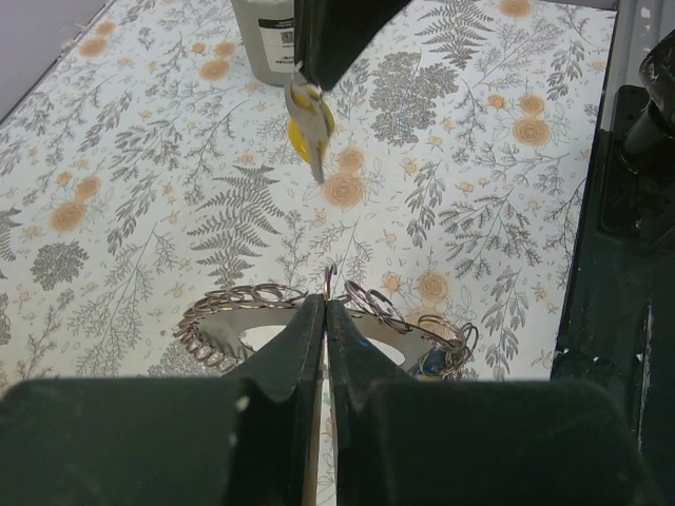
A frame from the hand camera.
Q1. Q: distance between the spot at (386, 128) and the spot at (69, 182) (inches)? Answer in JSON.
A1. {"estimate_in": 15.0}

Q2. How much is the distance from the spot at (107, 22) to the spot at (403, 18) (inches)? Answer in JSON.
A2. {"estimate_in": 17.4}

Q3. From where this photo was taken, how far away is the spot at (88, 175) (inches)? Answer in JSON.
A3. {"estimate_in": 19.3}

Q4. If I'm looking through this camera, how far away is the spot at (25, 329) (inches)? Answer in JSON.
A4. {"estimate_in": 16.2}

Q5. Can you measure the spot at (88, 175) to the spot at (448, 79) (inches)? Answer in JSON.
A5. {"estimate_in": 17.8}

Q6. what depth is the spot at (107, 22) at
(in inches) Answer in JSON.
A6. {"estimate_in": 24.4}

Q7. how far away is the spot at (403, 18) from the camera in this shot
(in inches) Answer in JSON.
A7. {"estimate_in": 22.1}

